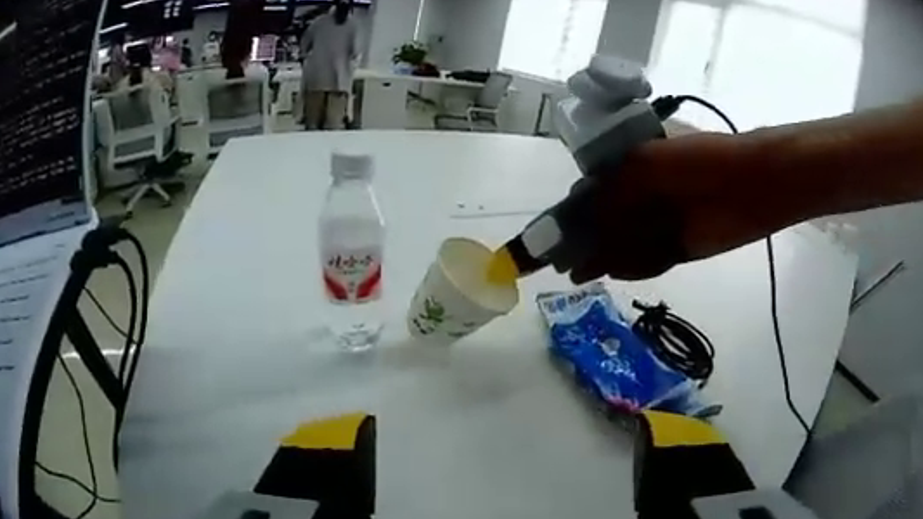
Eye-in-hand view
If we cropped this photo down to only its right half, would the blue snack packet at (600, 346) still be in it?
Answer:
yes
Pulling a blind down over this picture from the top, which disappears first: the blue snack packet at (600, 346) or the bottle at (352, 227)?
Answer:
the bottle
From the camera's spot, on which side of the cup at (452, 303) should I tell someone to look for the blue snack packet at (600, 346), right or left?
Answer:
right
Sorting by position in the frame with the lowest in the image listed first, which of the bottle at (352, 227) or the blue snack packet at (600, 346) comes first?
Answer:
the blue snack packet
